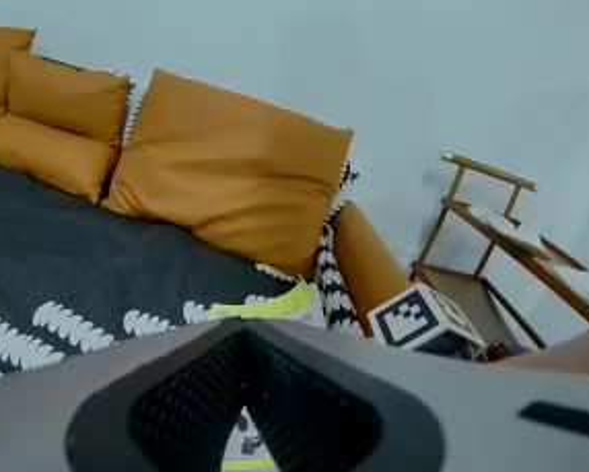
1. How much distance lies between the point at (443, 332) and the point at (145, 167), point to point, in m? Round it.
0.64 m
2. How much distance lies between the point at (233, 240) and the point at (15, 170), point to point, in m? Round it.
0.58 m
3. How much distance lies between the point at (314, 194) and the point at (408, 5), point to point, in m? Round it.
0.60 m
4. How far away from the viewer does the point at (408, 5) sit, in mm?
704 mm
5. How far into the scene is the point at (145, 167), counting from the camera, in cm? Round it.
64 cm
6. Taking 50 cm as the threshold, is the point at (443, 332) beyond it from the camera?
no
